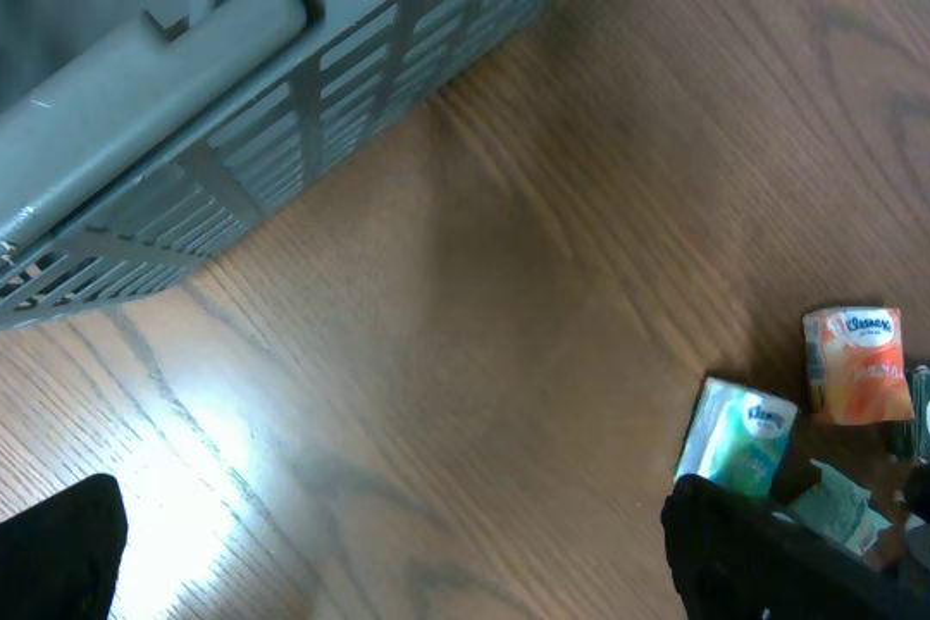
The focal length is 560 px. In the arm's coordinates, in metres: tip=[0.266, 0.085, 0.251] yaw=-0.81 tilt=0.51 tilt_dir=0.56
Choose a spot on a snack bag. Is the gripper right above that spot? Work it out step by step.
Snack bag: at (855, 334)
Where the gripper would land: (341, 382)
Gap right in the image ≈ 0.326 m
Gap up in the image ≈ 0.033 m
Image right, in the arm's axes = (cos(yaw), sin(yaw)) = (cos(-0.81), sin(-0.81)) = (0.689, -0.724)
Image up, in the arm's axes = (-sin(yaw), cos(yaw)) = (0.724, 0.689)
Move = gap right * image right + gap up * image up = 0.326 * (0.689, -0.724) + 0.033 * (0.724, 0.689) = (0.249, -0.213) m
New position = tip + move = (0.266, 0.085) + (0.249, -0.213) = (0.515, -0.128) m
Distance to move = sqrt(0.249^2 + (-0.213)^2) = 0.328 m
Lined up (within 0.02 m)? 0.328 >= 0.02, so no
